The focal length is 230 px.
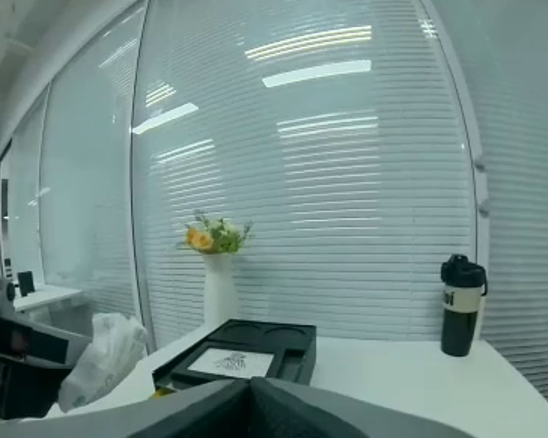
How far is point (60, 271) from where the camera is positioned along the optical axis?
101.7cm

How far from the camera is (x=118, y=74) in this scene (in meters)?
0.90

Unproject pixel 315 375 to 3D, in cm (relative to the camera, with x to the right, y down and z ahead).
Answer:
(8.6, 29.9, 37.3)

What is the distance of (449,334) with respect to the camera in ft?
1.25

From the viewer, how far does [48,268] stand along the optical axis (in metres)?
1.08

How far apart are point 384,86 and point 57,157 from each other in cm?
166.7

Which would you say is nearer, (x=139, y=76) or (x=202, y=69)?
(x=202, y=69)

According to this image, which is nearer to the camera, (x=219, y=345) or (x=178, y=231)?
(x=219, y=345)

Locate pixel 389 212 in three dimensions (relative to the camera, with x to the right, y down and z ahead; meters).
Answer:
(0.281, -0.021, 0.535)

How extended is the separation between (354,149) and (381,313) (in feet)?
1.38

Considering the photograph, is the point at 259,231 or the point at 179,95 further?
the point at 179,95

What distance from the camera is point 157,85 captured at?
31.63 inches

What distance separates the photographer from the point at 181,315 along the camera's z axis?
2.338 feet

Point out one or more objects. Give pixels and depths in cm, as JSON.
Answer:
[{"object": "black box", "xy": [244, 349], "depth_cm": 32.9}]

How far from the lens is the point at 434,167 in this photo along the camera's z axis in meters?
0.51

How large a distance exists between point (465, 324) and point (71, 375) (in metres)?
0.61

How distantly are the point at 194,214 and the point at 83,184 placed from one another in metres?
0.74

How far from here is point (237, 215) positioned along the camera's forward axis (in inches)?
26.08
